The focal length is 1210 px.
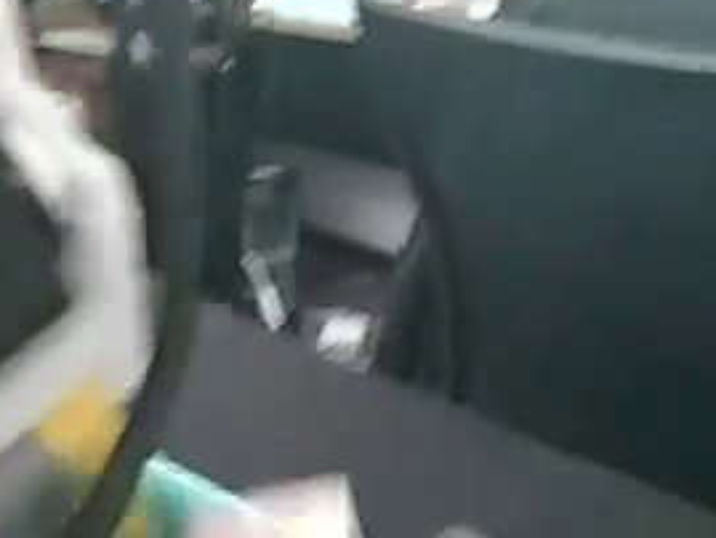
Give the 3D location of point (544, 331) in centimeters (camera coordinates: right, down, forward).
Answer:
(13.0, 4.4, 85.0)

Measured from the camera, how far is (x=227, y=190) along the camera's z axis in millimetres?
2311

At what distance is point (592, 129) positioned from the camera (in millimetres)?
766

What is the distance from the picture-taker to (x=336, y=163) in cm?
263.4

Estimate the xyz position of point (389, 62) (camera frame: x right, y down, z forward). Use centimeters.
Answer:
(2.2, -14.7, 88.6)

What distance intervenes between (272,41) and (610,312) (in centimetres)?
172.9

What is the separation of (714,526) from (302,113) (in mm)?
2114

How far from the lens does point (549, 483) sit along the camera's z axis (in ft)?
1.662

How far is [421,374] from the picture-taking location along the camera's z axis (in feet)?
3.221

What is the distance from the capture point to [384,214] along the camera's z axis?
2611mm

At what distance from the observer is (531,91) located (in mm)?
782

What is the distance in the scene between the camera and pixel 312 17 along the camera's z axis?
91.28 inches

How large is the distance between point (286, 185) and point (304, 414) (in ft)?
6.598

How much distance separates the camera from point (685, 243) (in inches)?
29.71

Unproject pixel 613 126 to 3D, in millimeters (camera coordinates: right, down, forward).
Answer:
(156, -86, 758)

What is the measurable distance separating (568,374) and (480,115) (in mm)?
190
